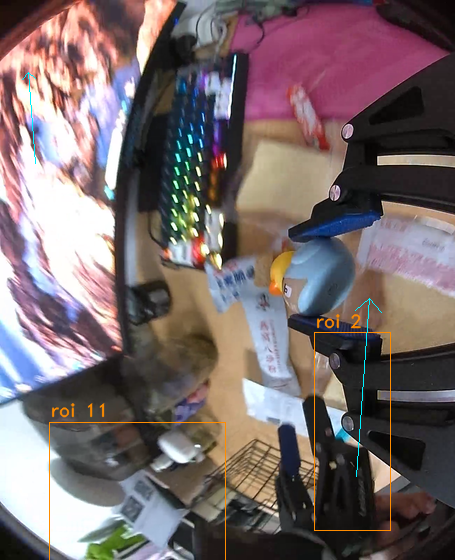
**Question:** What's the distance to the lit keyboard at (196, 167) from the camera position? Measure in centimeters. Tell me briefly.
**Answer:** Its depth is about 22.6 cm.

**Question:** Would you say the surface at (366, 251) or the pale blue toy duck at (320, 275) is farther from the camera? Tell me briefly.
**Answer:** The surface at (366, 251) is further away.

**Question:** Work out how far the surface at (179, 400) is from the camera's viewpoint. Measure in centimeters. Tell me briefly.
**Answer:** Approximately 24.1 cm.

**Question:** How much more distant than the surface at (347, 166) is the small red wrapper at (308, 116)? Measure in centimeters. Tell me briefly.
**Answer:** Roughly 8.7 cm.

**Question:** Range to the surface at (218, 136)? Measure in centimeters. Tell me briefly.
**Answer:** About 20.5 cm from the camera.

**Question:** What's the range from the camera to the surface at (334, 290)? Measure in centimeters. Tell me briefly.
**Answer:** 10.3 cm.

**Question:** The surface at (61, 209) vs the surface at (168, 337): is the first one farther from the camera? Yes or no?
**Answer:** No.

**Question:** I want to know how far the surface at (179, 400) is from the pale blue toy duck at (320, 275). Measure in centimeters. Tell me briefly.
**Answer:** About 24.2 cm.

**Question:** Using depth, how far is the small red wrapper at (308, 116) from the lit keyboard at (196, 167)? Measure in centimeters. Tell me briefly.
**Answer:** roughly 13.9 cm

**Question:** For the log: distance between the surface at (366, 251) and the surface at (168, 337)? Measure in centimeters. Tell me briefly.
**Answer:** 34.4 cm

